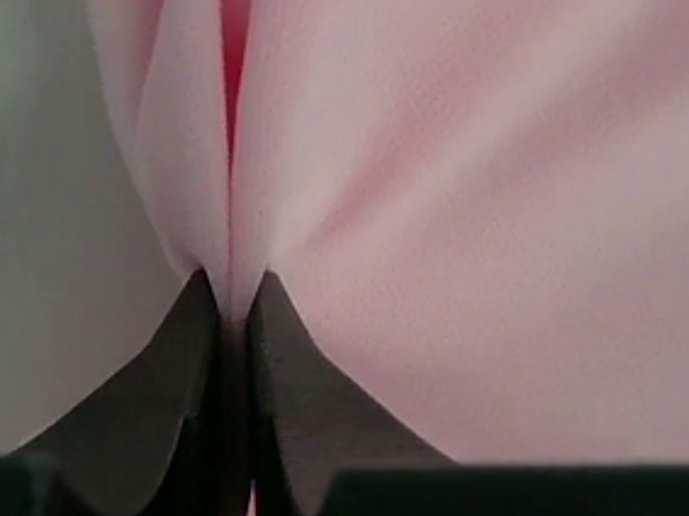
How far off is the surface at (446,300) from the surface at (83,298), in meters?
0.067
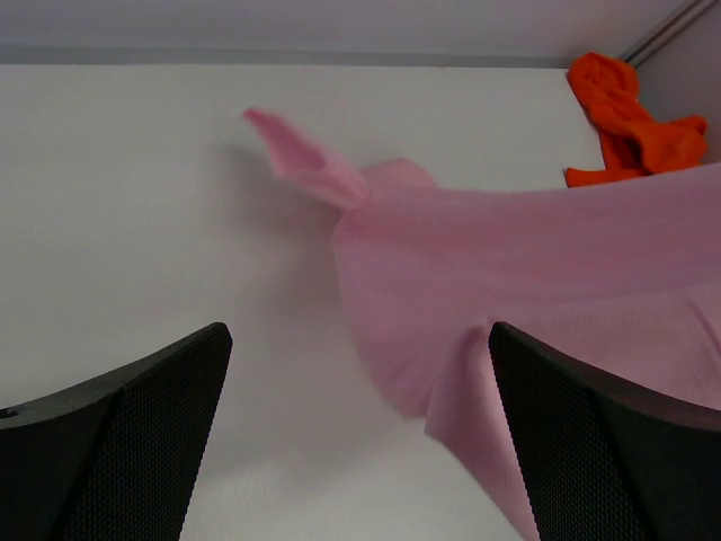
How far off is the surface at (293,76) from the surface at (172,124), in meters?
0.159
